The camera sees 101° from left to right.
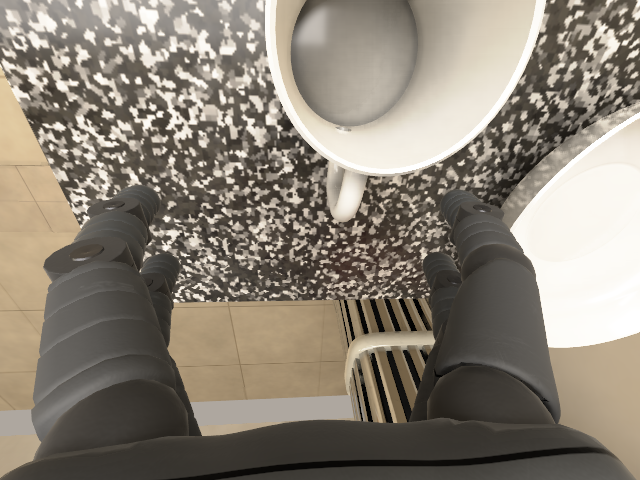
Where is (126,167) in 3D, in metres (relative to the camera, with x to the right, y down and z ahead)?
(-0.138, -0.052, 0.189)

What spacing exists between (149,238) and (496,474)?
11.9 centimetres

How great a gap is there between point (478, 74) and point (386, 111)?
7.4 cm

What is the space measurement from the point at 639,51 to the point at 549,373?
0.834ft

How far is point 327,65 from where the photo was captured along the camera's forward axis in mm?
159

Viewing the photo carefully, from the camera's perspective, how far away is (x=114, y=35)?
0.150m

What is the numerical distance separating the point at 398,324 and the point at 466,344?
2.042 feet

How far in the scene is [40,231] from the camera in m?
1.184

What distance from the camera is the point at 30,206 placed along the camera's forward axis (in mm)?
1121

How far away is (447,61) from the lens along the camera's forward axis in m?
0.128

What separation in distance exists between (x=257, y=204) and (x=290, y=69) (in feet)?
0.323

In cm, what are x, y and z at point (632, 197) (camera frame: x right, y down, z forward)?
(26.1, -3.6, 22.1)

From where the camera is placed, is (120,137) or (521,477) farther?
(120,137)

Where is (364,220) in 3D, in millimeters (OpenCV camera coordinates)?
(38, -17, 224)

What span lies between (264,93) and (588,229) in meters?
0.295

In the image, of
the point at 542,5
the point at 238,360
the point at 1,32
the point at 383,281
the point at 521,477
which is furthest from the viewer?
the point at 238,360

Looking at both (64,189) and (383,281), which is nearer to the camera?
(64,189)

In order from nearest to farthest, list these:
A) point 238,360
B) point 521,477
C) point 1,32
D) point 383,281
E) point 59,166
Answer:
point 521,477
point 1,32
point 59,166
point 383,281
point 238,360

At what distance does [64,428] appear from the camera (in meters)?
0.035

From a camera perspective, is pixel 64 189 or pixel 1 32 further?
pixel 64 189

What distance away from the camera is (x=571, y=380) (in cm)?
62.9

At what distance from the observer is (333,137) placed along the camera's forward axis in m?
0.132

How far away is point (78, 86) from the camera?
6.36 inches
